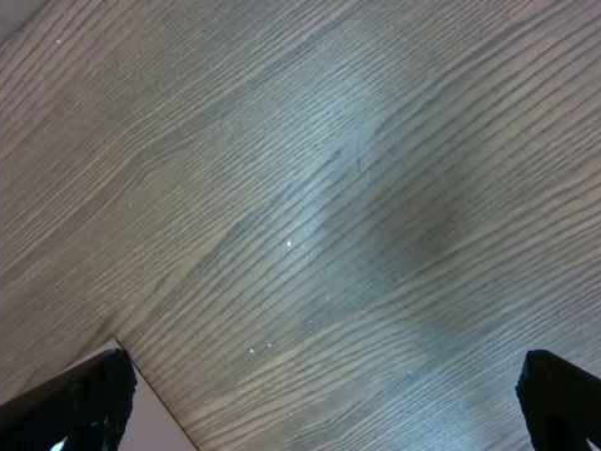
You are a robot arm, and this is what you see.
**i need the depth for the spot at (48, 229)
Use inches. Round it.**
16 in.

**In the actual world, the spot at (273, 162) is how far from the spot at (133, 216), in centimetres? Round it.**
14 cm.

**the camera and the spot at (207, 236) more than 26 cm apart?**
Yes.

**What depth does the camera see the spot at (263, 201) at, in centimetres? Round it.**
36 cm.

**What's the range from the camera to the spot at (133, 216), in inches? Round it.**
15 in.

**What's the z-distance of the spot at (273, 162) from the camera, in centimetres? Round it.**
35 cm.

